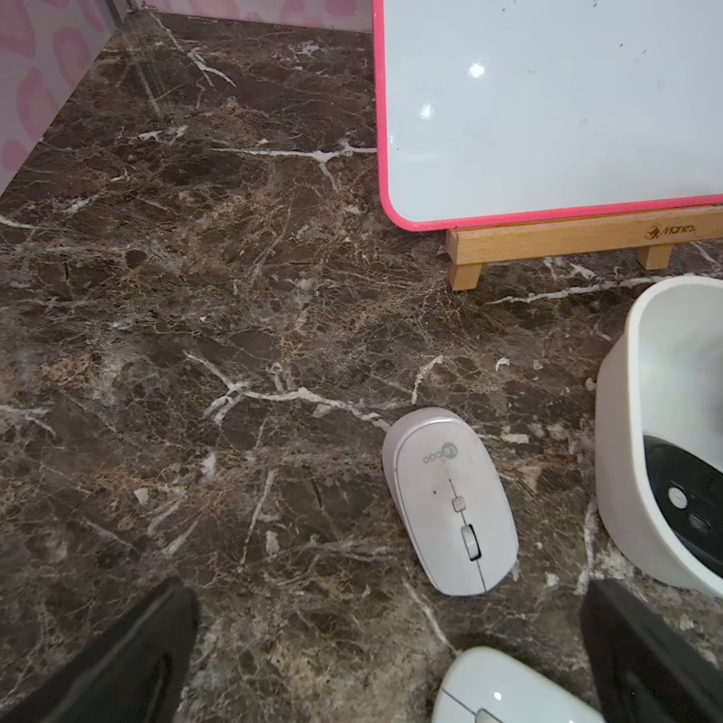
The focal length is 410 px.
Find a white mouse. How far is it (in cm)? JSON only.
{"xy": [436, 463], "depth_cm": 22.3}
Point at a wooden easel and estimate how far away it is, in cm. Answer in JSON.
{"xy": [644, 231], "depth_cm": 27.0}
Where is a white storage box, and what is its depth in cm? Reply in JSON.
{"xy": [714, 343], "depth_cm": 26.7}
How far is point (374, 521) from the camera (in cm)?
23.8
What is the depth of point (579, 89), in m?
0.232
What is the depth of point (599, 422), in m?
0.250
